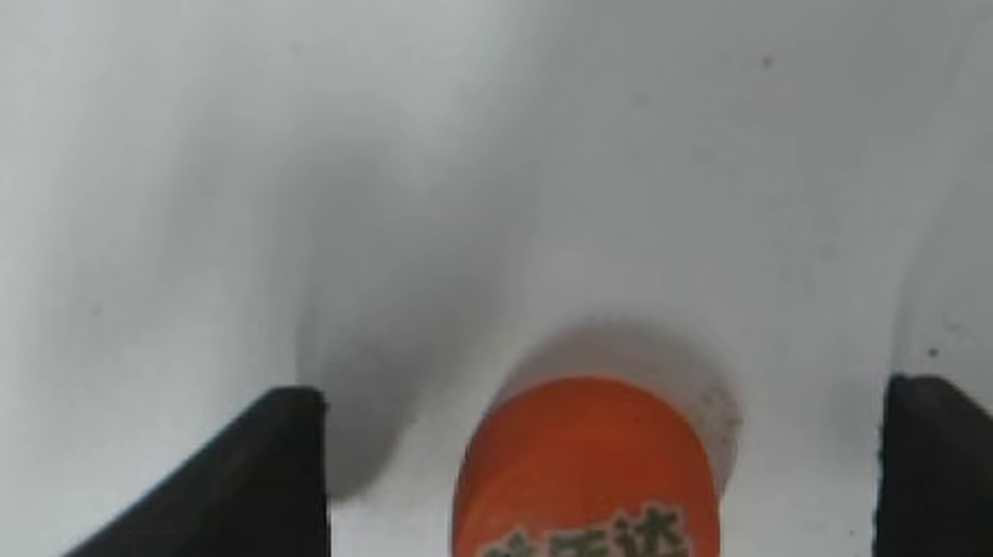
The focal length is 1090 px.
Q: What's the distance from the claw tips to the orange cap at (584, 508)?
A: 15 mm.
